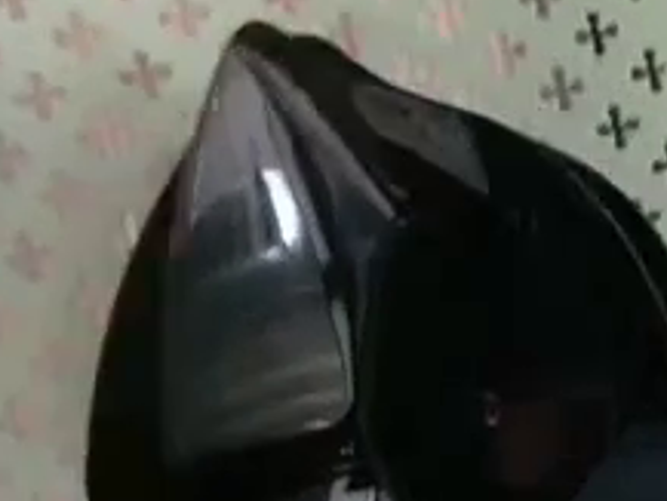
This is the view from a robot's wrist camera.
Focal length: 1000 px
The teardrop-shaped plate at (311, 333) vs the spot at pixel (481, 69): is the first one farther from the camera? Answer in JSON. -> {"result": false}
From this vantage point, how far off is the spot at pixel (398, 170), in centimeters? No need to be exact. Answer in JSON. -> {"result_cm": 14}
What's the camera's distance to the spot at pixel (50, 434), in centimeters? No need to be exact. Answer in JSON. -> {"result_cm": 17}
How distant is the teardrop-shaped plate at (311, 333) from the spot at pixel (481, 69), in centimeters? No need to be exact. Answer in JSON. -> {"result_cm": 5}
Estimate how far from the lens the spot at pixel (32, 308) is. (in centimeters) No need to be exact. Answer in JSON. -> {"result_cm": 17}
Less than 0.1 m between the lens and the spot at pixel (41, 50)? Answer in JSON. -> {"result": false}
